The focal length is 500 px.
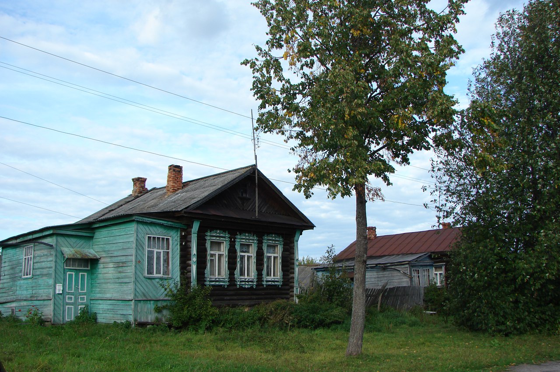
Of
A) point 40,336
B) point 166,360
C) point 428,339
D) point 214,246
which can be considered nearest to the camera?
point 166,360

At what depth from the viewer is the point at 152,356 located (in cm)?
1124

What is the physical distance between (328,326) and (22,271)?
473 inches

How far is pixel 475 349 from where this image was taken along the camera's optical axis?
1350cm

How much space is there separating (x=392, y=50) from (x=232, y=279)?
11296mm

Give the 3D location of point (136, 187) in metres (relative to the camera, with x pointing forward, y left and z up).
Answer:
(26.27, 7.60, -0.07)

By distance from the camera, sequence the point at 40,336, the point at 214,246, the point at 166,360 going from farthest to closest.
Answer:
1. the point at 214,246
2. the point at 40,336
3. the point at 166,360

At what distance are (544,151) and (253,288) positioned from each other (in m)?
11.8

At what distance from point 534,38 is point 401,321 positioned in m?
11.7

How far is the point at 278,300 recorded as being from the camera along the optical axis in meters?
19.5

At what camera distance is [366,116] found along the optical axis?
11.9m

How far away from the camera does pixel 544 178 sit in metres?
15.7

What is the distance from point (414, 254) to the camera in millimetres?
31031

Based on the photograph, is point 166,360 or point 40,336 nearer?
point 166,360

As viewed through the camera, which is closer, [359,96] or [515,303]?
[359,96]

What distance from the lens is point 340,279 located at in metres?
21.6

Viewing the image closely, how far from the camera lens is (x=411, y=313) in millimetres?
23688

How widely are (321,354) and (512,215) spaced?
27.2ft

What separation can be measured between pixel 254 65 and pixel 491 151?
20.8 ft

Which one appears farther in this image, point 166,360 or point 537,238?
point 537,238

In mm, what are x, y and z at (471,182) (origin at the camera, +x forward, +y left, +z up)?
(17375, -6717, 107)

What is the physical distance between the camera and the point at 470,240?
1739 cm

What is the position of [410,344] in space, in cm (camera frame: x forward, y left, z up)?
(1467, -386, -471)
